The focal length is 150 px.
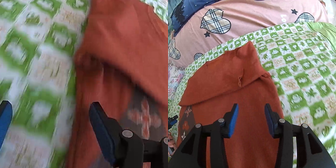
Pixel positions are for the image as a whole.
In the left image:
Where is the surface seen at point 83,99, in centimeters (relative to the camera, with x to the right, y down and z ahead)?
(0.0, 1.5, 14.4)

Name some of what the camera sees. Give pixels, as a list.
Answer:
- rust-orange garment (138, 52)

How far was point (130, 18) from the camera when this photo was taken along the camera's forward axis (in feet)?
0.753

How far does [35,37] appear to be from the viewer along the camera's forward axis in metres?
0.151

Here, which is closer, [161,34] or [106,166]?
[106,166]

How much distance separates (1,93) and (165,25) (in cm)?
43.2

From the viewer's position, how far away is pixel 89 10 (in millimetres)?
227

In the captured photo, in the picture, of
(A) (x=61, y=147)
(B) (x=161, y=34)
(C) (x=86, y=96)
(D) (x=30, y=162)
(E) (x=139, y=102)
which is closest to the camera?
(D) (x=30, y=162)

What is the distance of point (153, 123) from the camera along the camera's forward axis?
0.611 feet

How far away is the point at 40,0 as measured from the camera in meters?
0.180

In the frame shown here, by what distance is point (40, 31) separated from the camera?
158mm

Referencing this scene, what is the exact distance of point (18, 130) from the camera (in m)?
0.106

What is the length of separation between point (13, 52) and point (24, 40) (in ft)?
0.068

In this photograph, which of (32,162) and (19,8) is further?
(19,8)

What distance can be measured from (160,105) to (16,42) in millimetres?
218

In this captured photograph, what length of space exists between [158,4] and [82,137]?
1.477 feet

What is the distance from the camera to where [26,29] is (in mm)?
149

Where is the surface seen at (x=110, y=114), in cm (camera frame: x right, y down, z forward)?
(2.8, 3.2, 15.2)
